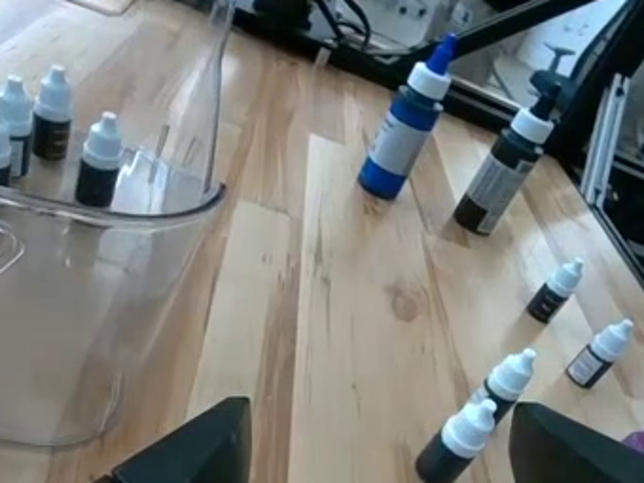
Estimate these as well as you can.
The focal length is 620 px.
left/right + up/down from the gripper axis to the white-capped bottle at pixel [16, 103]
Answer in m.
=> 0.162 m to the left, 0.056 m up
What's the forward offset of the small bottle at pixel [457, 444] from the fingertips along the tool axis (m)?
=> approximately 0.125 m
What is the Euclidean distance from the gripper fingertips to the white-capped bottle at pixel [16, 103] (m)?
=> approximately 0.268 m
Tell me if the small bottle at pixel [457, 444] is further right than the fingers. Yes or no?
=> yes
